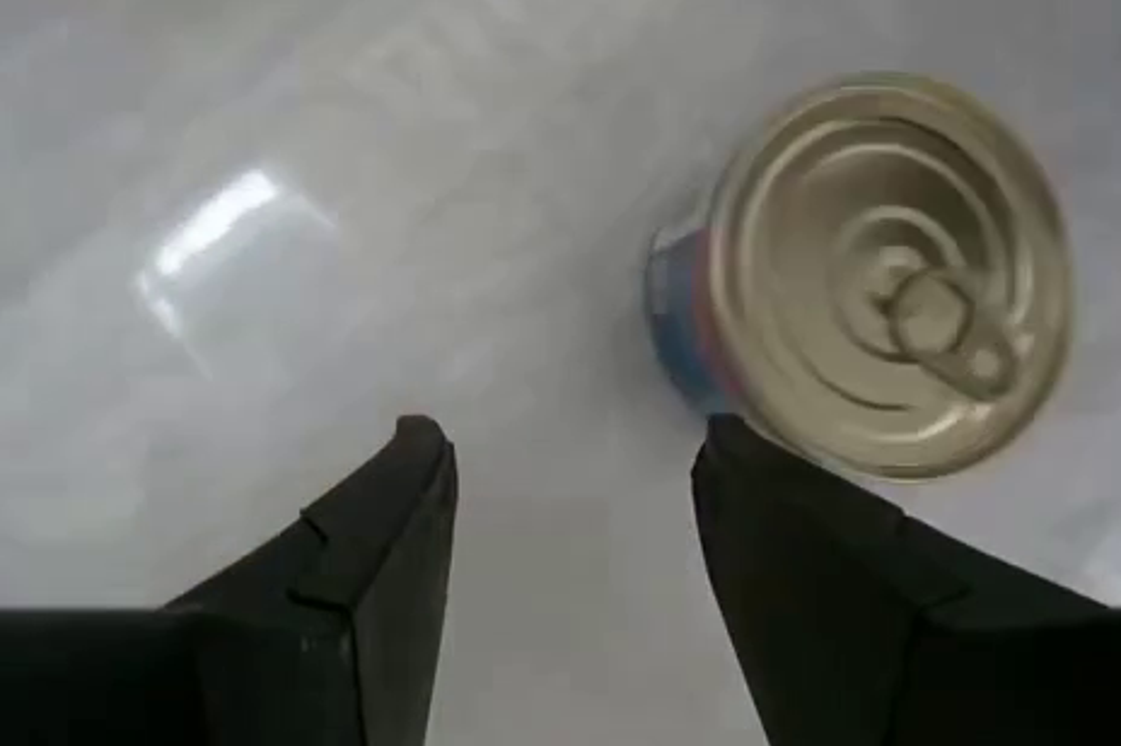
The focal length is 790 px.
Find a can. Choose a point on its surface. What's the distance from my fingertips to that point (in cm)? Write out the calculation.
Where the fingertips would meet: at (572, 458), depth ≈ 11.0 cm
Can: at (861, 274), depth ≈ 15.9 cm
Forward = object depth - fingertip depth = 15.9 - 11.0 = 4.9 cm
Right of the fingertips ≈ 6.4 cm
Down from the fingertips ≈ -2.9 cm
Straight-line distance = √(forward² + right² + down²) = √(4.9² + 6.4² + (-2.9)²) = 8.6 cm
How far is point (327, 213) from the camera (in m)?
0.184
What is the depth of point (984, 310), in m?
0.163
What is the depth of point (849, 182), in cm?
15.9
